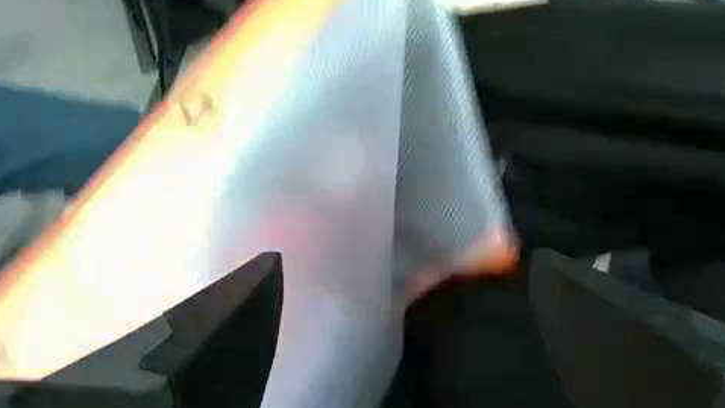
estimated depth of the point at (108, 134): 73.7 centimetres
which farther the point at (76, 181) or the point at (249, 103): the point at (76, 181)
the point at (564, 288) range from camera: 9.1 centimetres
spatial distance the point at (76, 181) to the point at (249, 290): 75.0 centimetres
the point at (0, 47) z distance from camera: 150.9 centimetres
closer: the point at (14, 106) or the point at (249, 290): the point at (249, 290)
